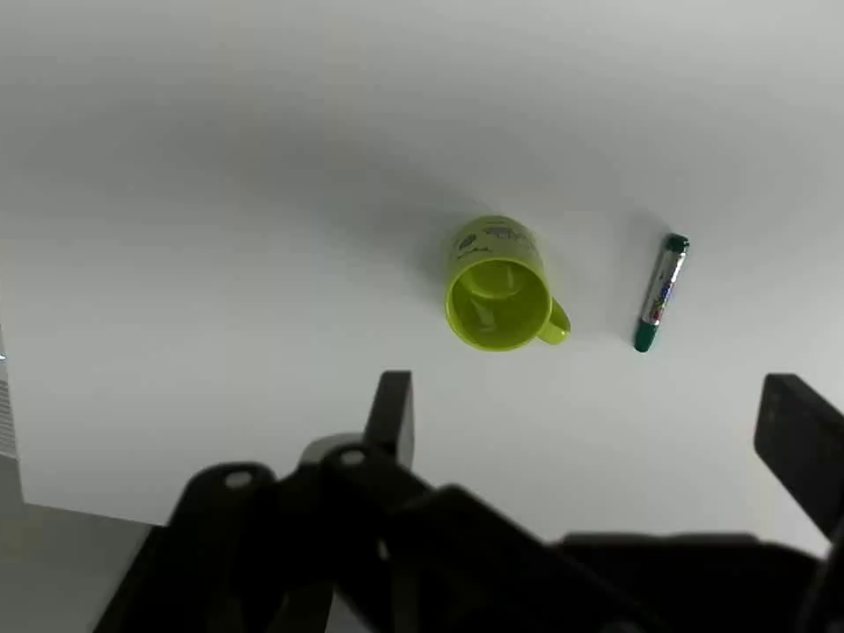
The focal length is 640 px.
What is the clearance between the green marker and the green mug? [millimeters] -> 82
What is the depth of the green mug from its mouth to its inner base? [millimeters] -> 85
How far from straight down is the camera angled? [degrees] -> 29
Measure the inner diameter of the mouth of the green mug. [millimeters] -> 81
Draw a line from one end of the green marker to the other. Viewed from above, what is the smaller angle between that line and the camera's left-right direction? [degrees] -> 81
